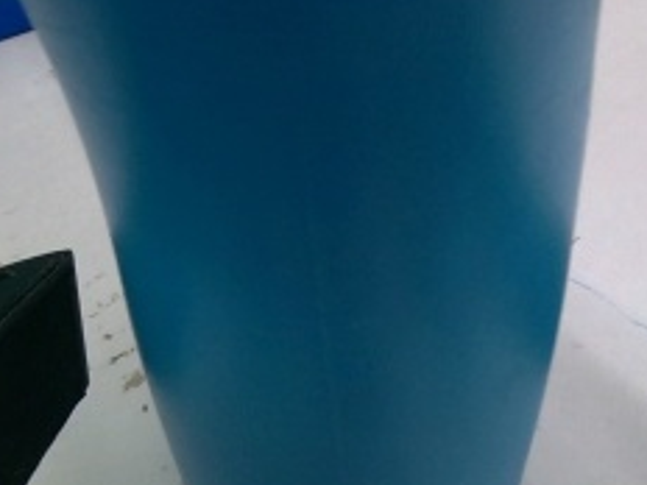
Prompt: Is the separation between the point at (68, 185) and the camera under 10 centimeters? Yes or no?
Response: no

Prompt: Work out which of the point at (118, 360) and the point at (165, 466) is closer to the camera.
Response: point at (165, 466)

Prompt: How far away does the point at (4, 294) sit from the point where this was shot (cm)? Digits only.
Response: 8

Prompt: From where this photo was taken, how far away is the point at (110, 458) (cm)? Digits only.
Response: 15

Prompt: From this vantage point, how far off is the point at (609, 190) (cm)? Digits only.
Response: 20

